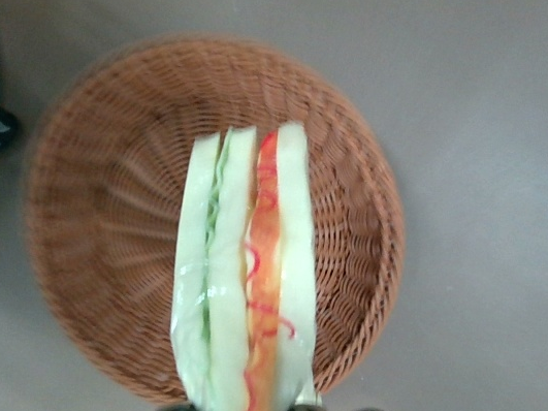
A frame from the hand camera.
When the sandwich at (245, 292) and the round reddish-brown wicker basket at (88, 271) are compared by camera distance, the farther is the round reddish-brown wicker basket.
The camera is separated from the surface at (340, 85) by 30.7 cm.
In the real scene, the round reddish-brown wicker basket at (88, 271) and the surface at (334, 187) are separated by 21.6 cm, point to point.
